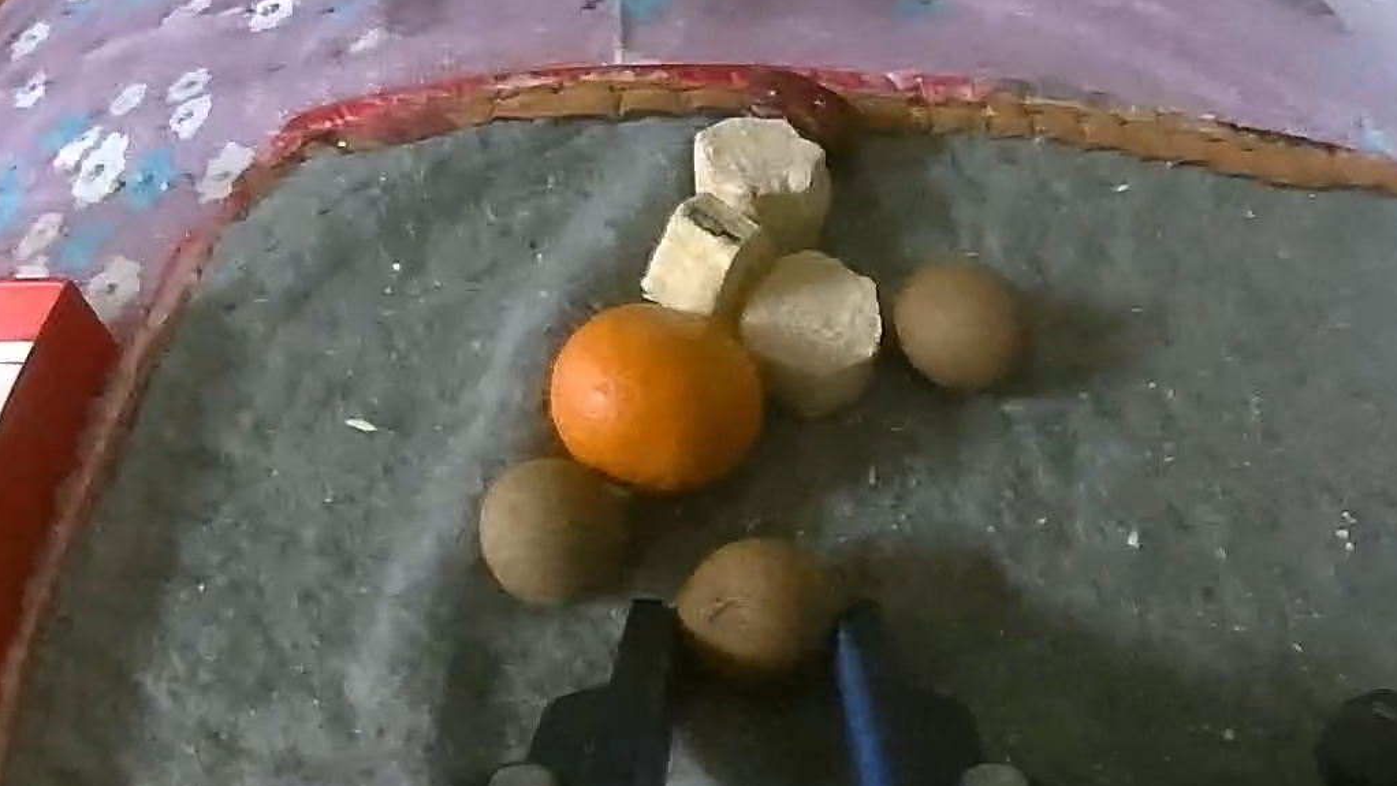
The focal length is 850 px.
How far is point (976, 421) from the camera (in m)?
0.150
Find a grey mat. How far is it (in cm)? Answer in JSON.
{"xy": [1172, 468], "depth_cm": 14.6}
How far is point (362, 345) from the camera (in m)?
0.155
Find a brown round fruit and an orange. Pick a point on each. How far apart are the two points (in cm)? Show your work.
Brown round fruit: pixel (757, 625), depth ≈ 11.2 cm
Orange: pixel (655, 395), depth ≈ 12.2 cm
Gap across the image ≈ 3.5 cm
Depth gap = 12.2 - 11.2 = 1.0 cm
Distance = sqrt(gap across the image^2 + depth gap^2) = sqrt(3.5^2 + 1.0^2) = 3.6 cm
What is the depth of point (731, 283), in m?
0.141
